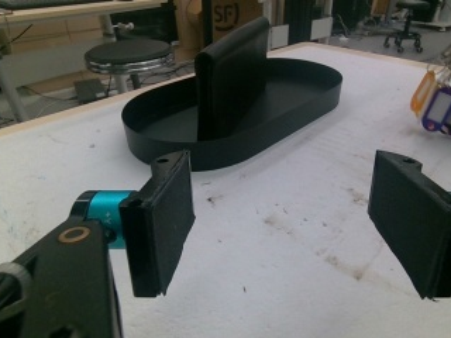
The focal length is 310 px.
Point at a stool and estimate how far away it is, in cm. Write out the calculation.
Pixel: (131, 57)
Endpoints: (87, 68), (172, 59)
Size in pixels = √((172 - 87)² + (68 - 59)²) = 85 px
Actual size ≈ 29.0 cm
Depth = focal length · actual size / size in pixels = 310 · 29.0 / 85 = 105.8 cm
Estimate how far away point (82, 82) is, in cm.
212.1
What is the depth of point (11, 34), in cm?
160.3
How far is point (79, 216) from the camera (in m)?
0.080
